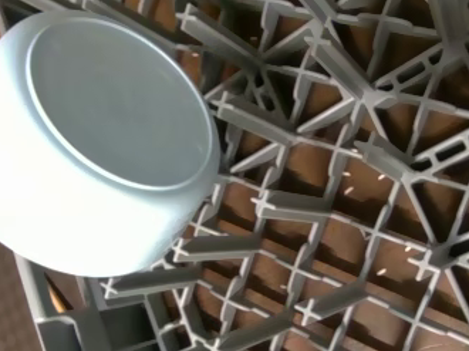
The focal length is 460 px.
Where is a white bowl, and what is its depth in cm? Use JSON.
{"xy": [77, 139], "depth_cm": 16.1}
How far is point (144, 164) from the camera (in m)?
0.177
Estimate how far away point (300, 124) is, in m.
0.291
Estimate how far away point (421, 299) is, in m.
0.260
